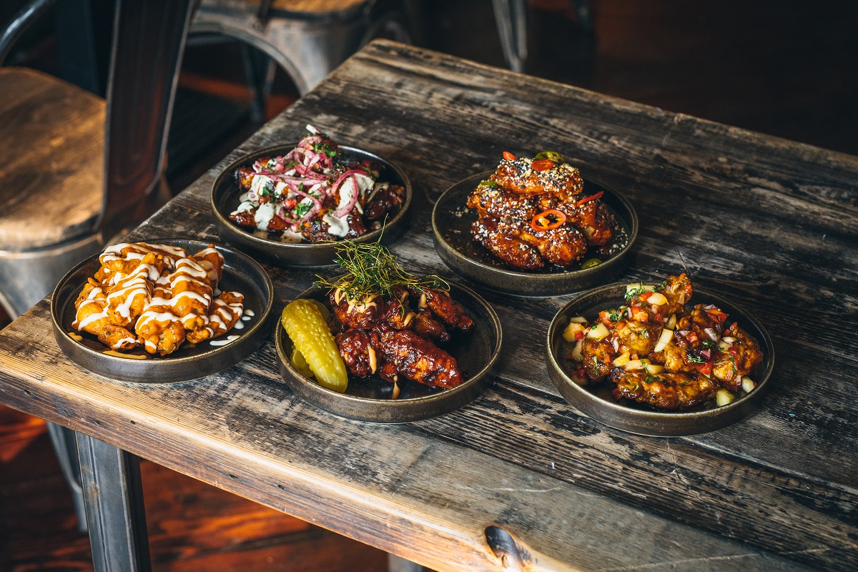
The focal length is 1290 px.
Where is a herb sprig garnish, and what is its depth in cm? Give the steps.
Location: (374, 272)
Edge pixels: (317, 277), (447, 286)
Span in the image = sqrt((447 - 317)^2 + (286 - 277)^2) = 130 px
Real span ≈ 12.0 cm
Distance from the camera = focal length * real span / span in the image = 1290 * 12.0 / 130 = 119.1 cm
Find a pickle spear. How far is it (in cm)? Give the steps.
Location: (314, 343)
Edge pixels: (292, 302), (342, 392)
Span in the image = sqrt((342 - 292)^2 + (392 - 302)^2) = 103 px
Real span ≈ 9.0 cm
Distance from the camera = focal length * real span / span in the image = 1290 * 9.0 / 103 = 112.7 cm
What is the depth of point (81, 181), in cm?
168.2
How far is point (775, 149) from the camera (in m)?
1.501
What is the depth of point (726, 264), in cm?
130.9
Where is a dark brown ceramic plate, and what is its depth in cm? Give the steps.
Location: (638, 412)
Edge pixels: (546, 358), (764, 390)
Span in the image = sqrt((764 - 546)^2 + (390 - 358)^2) = 220 px
Real span ≈ 18.9 cm
Distance from the camera = focal length * real span / span in the image = 1290 * 18.9 / 220 = 110.8 cm
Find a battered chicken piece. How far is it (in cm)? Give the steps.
Location: (664, 387)
Edge pixels: (610, 380), (716, 391)
Span in the image = sqrt((716 - 610)^2 + (391 - 380)^2) = 107 px
Real span ≈ 9.1 cm
Distance from the camera = focal length * real span / span in the image = 1290 * 9.1 / 107 = 109.7 cm
